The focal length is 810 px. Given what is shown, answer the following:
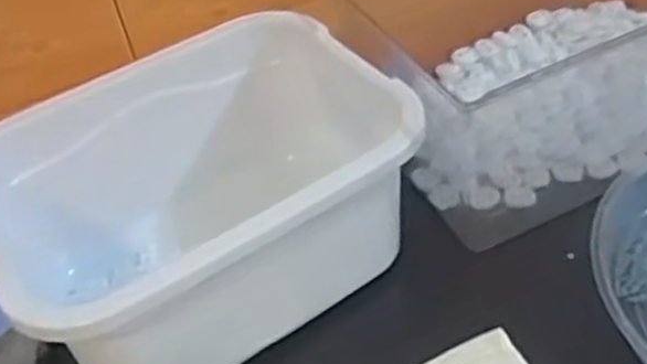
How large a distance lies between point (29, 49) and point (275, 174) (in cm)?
19.2

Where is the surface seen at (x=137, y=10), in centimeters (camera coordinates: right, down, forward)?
(-12.7, -11.8, 56.2)

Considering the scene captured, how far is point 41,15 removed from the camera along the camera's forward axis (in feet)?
1.763

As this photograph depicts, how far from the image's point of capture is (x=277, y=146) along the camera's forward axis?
61.4cm

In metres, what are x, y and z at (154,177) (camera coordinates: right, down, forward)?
(-0.120, -0.004, 0.591)

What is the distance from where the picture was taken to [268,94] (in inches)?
23.36

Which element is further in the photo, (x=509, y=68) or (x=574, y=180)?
(x=509, y=68)

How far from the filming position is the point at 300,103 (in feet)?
1.947

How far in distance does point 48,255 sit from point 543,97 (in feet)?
1.242

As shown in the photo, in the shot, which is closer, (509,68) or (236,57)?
(236,57)

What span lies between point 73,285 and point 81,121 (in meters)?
0.112

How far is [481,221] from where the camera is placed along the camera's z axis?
568 mm

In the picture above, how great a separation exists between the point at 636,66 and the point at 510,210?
17.0 cm

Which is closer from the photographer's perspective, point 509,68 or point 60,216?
point 60,216

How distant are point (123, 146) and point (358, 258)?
0.593 ft

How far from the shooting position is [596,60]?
633 millimetres

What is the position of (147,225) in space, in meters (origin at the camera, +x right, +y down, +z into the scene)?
(-0.125, 0.030, 0.595)

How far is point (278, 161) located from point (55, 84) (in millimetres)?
166

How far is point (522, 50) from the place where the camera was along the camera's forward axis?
651 millimetres

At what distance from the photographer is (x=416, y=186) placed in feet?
1.949

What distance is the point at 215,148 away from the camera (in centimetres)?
60.3
